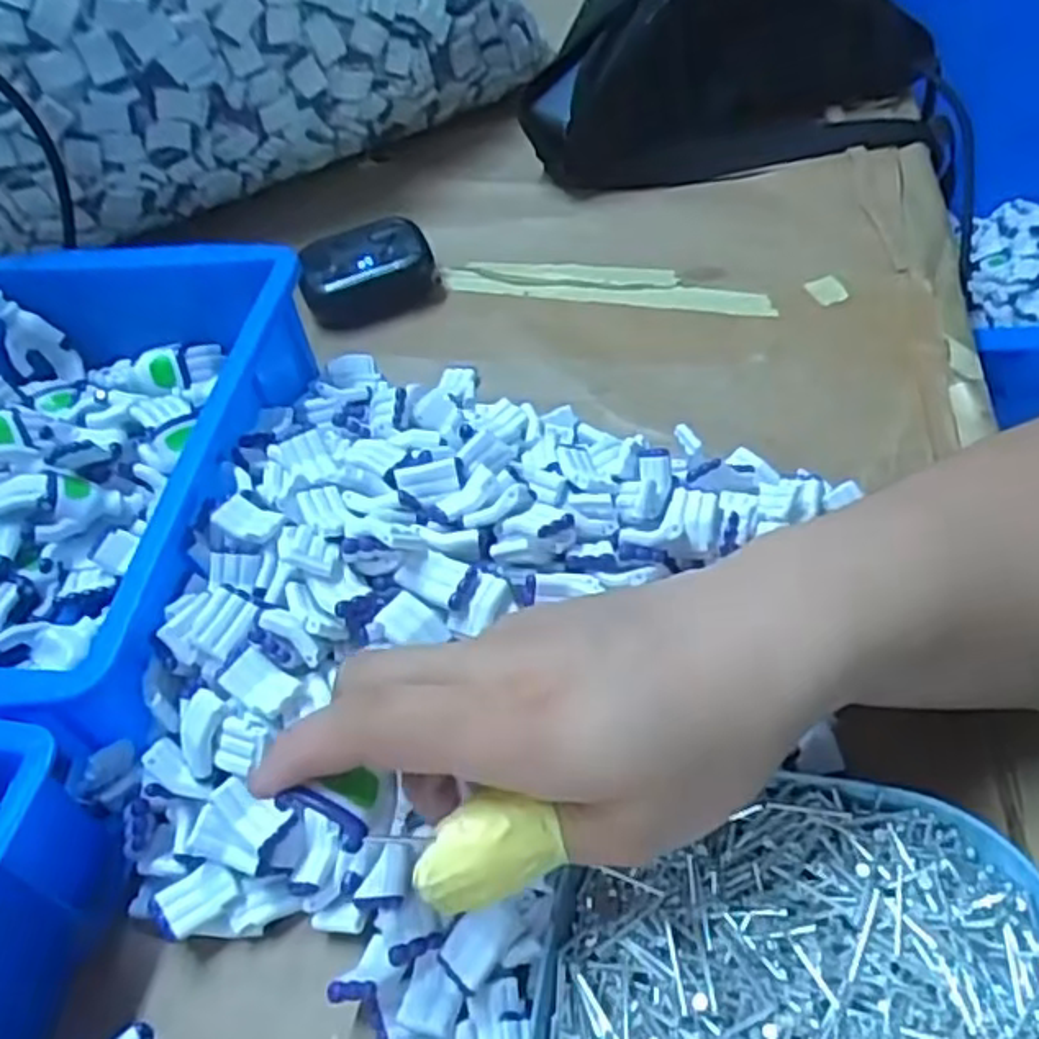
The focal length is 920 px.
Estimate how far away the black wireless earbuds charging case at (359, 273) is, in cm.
51.4
